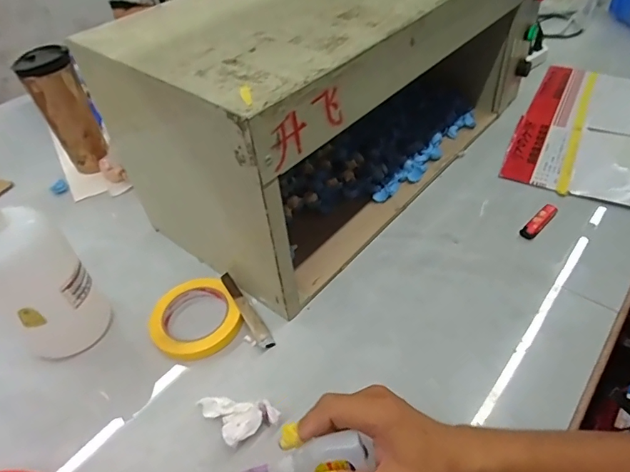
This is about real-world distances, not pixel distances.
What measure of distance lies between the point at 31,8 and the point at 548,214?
6.568ft

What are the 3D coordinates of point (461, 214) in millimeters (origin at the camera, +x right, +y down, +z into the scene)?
(219, -31, 665)

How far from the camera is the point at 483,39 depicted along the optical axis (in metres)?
0.718

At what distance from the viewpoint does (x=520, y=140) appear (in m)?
0.759

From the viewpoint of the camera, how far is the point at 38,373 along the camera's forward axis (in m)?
0.546

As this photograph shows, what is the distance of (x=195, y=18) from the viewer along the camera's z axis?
52.6cm

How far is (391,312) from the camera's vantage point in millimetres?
550

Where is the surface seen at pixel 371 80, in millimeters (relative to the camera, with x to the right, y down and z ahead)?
(58, -159, 461)

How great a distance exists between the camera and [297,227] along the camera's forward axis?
64.8 cm

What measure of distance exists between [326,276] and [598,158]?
50.4 cm

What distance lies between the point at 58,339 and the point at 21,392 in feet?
0.210

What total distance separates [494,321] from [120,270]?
0.515m

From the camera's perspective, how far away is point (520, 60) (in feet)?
2.569

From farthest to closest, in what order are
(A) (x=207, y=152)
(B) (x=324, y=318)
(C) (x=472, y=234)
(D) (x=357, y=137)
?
(D) (x=357, y=137) → (C) (x=472, y=234) → (B) (x=324, y=318) → (A) (x=207, y=152)

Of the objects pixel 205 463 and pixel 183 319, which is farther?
pixel 183 319

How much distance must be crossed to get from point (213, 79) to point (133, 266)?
1.176 feet

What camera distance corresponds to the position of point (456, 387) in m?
0.488

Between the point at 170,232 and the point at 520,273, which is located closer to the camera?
the point at 520,273

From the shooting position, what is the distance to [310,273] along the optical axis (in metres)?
0.594

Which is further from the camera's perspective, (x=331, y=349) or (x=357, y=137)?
(x=357, y=137)

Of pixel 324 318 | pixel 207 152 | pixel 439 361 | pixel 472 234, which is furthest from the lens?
pixel 472 234

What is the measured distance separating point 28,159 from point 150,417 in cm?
57.7

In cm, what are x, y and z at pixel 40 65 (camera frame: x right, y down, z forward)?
(-40.0, -25.0, 69.8)
